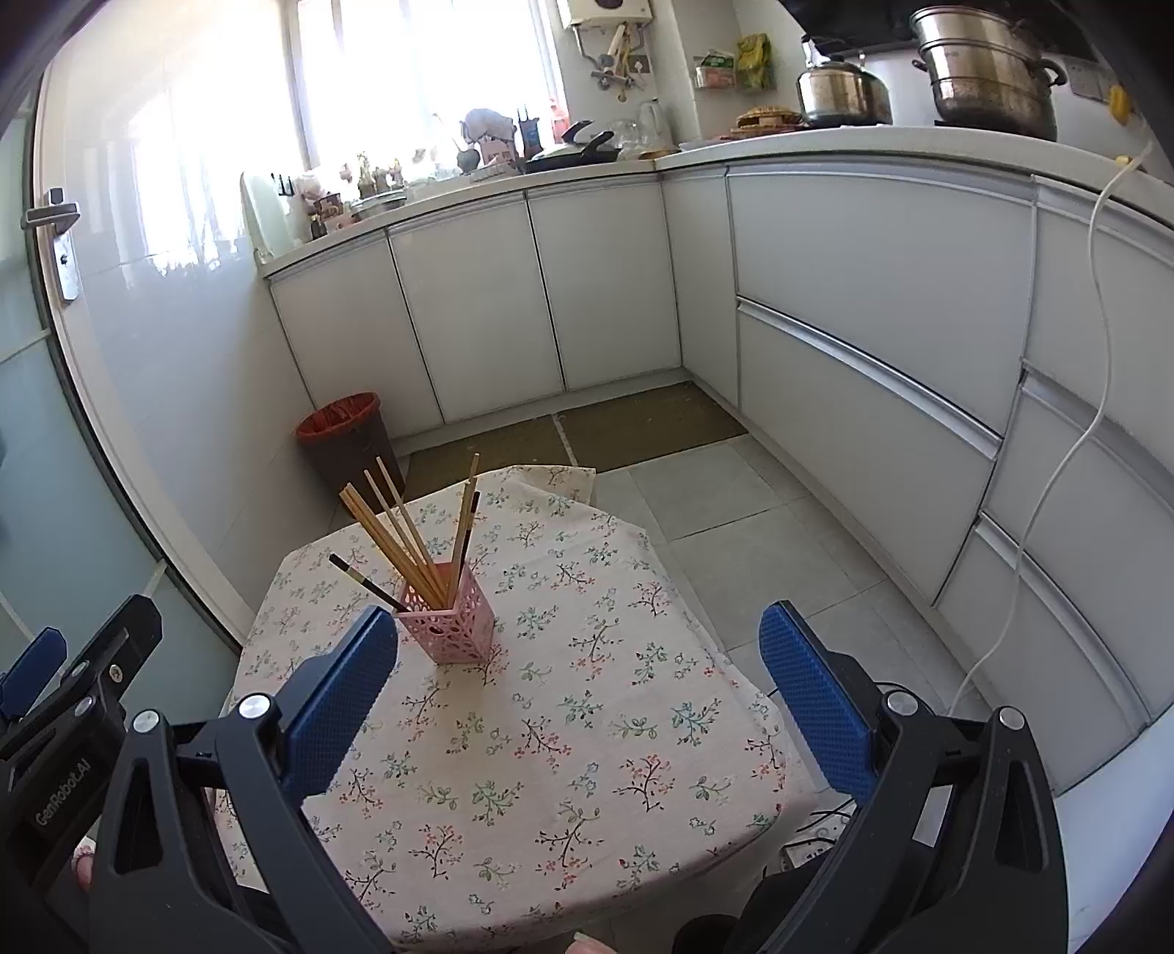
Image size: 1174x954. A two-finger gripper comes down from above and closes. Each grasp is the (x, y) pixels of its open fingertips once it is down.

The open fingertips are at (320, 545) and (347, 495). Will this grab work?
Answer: No

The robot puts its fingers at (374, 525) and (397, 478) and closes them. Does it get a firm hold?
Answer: Yes

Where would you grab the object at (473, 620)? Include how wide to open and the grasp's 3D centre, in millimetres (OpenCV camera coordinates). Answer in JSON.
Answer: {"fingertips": [[388, 523], [412, 482]], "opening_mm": 67, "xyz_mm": [-186, 17, 446]}

